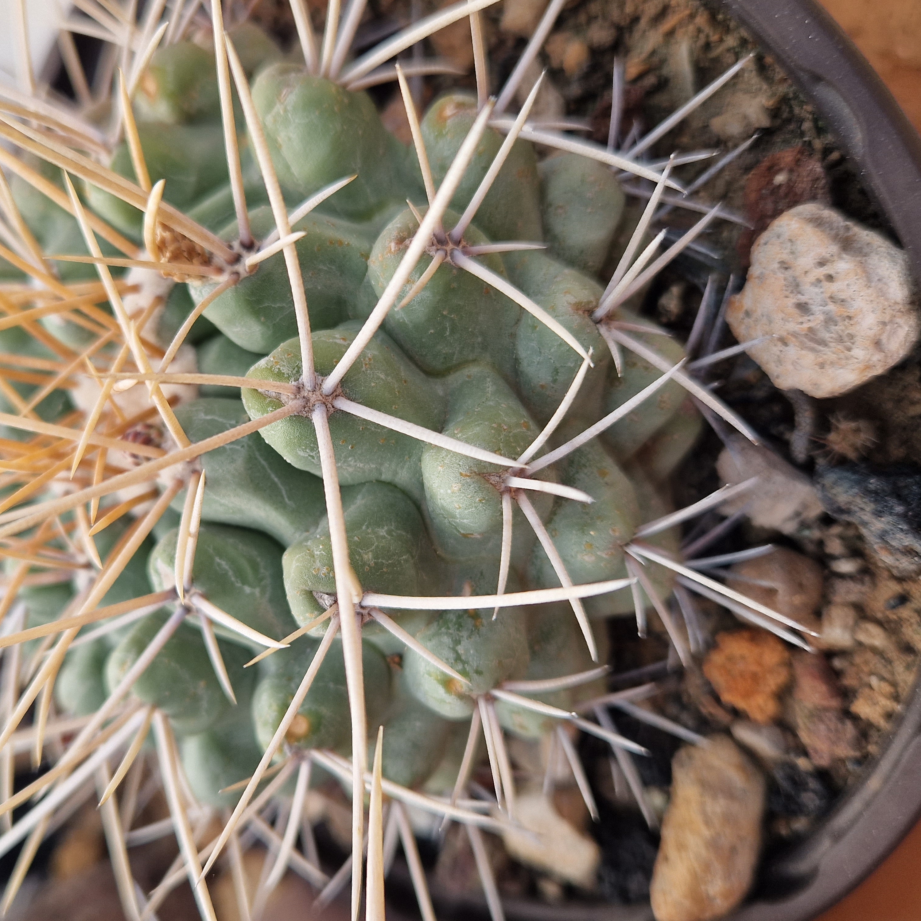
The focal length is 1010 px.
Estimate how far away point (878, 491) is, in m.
0.11
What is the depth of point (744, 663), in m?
0.13
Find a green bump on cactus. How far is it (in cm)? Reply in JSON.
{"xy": [475, 478], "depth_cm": 9.5}
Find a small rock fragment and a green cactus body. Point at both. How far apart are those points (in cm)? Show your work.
Small rock fragment: at (825, 302), depth ≈ 10.6 cm
Green cactus body: at (379, 469), depth ≈ 10.4 cm
Difference in the image plane ≈ 5.0 cm
Depth difference = 10.6 - 10.4 = 0.2 cm
Straight-line distance = √(difference in the image plane² + depth difference²) = √(5.0² + 0.2²) = 5.0 cm
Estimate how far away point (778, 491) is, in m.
0.12
